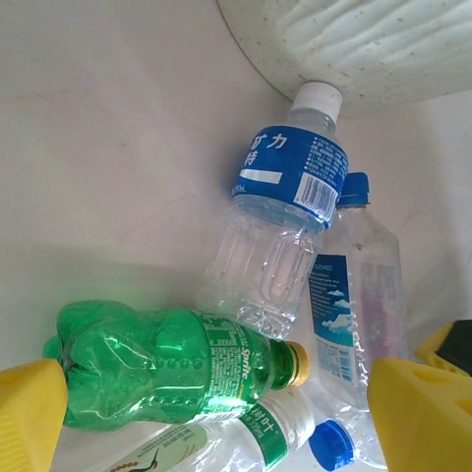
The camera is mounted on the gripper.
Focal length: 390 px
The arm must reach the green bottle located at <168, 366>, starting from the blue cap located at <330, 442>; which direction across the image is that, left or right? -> left
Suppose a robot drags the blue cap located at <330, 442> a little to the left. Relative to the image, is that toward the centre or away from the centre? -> toward the centre
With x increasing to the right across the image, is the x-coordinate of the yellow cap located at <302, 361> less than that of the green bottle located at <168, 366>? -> no
